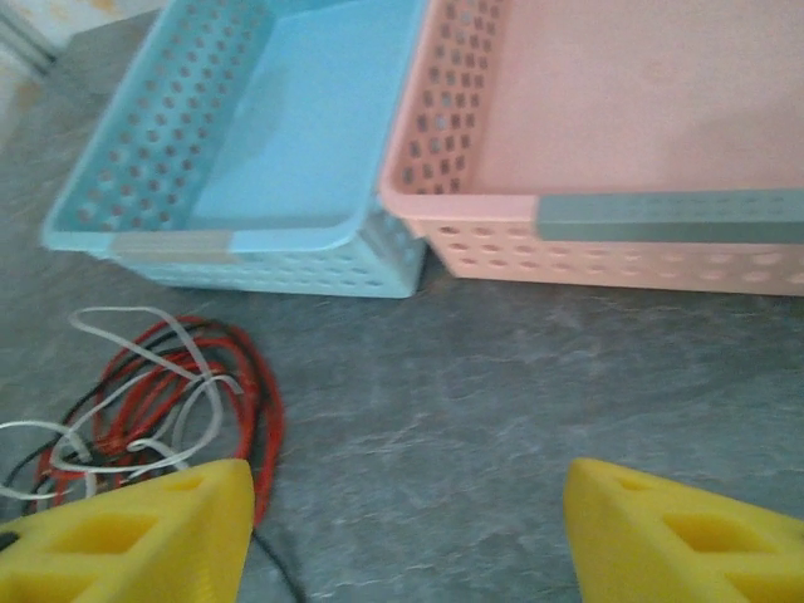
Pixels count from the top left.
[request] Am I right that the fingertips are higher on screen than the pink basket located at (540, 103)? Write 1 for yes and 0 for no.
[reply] 0.
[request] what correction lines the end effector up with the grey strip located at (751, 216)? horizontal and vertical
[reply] Slide 9.9 cm right and 3.2 cm up.
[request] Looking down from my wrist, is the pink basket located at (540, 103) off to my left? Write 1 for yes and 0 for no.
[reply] 0
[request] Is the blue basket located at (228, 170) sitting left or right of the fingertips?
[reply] Left, I think.
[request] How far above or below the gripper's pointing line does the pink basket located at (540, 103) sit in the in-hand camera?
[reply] Target offset 4.9 cm up.
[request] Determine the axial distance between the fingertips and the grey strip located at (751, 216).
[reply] It's 6.7 cm.
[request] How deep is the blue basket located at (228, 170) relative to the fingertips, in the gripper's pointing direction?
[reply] 30.6 cm ahead.
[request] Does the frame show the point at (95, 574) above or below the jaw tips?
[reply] The point at (95, 574) appears below the jaw tips in the frame.
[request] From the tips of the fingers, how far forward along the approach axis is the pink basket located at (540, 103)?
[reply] 24.2 cm.
